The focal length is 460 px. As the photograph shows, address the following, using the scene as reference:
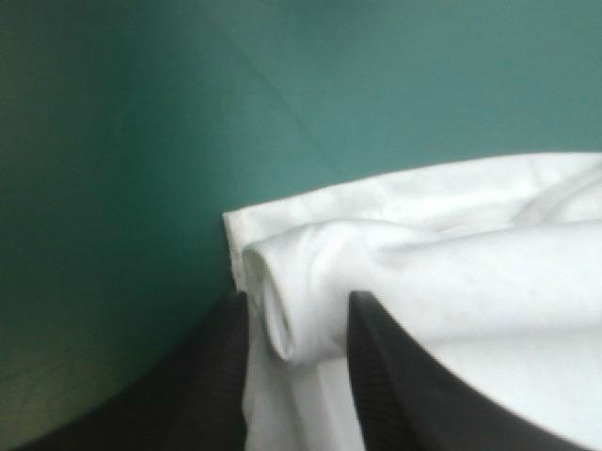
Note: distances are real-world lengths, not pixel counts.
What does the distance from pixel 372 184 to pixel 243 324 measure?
0.08 m

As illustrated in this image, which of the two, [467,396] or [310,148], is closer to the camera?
[467,396]

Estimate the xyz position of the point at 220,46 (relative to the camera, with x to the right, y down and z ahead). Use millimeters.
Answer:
(-30, -62, 186)

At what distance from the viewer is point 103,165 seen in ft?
0.56

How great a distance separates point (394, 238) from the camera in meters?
0.15

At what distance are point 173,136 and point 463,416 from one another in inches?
5.59

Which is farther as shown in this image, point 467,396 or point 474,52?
point 474,52

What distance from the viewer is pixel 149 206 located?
0.17m

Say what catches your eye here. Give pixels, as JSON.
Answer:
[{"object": "T-shirt", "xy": [451, 244]}]

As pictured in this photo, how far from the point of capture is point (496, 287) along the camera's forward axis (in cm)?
14.2

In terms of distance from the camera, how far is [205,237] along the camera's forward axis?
6.80 inches

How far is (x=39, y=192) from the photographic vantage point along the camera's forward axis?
6.54 inches

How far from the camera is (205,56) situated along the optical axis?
0.18m

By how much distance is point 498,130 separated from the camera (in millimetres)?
195

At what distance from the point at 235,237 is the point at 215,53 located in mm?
75

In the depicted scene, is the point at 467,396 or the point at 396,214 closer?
the point at 467,396

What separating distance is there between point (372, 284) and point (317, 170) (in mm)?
58

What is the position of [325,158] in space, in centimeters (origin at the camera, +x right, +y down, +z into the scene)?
(1.1, -1.7, 18.3)
